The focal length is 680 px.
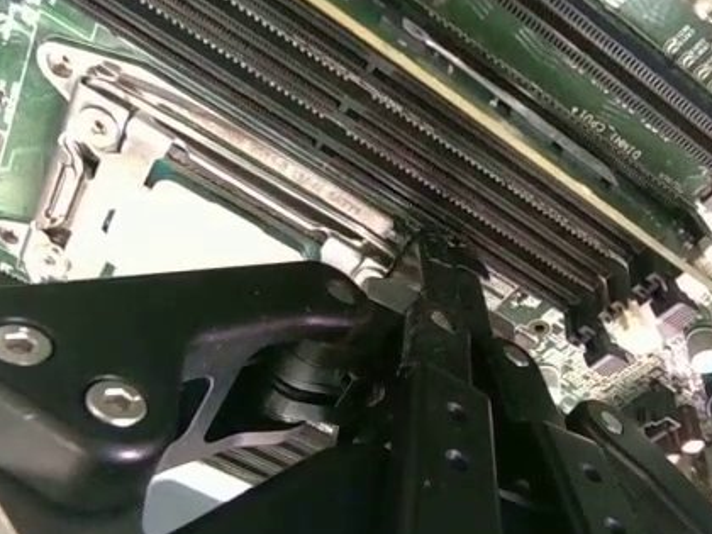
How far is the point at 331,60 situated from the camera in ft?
0.435

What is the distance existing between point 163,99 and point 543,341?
10.8 centimetres

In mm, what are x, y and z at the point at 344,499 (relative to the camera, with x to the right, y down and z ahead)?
(-1, 27, 76)

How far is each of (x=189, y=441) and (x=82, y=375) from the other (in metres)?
0.026

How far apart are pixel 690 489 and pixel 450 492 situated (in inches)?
2.04

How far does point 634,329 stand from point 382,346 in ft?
0.206

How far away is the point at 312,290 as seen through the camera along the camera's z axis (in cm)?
10.6

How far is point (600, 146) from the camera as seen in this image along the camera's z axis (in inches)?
5.43

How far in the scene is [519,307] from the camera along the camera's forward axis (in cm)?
16.7

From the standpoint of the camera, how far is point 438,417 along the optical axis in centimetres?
8.6

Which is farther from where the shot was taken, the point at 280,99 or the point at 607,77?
the point at 280,99

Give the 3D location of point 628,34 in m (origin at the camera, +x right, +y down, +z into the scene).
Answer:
(0.048, -0.041, 0.119)

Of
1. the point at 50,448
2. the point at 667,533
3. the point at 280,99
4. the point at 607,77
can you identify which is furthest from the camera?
the point at 280,99

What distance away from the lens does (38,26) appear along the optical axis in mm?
142

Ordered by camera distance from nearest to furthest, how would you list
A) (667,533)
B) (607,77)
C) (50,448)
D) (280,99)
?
(50,448), (667,533), (607,77), (280,99)

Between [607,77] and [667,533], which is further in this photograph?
[607,77]

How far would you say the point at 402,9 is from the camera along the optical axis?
4.83 inches

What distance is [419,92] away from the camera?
0.438ft

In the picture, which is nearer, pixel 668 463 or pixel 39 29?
pixel 668 463

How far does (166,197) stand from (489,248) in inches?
2.89

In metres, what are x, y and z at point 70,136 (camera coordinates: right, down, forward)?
(-0.062, -0.028, 0.151)

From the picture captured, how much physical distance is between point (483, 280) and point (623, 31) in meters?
0.066

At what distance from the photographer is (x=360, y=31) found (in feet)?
0.396
